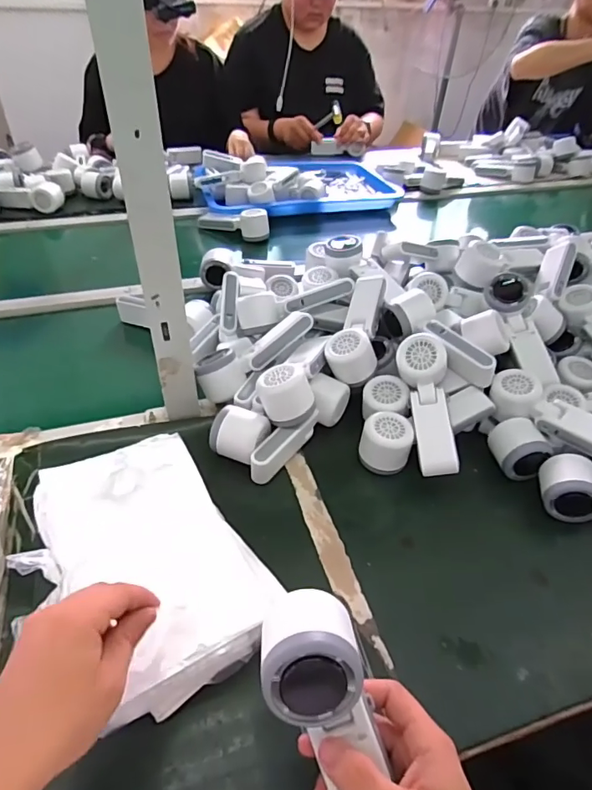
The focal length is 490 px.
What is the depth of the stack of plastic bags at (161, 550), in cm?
44.9
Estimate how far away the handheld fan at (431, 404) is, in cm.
57.2
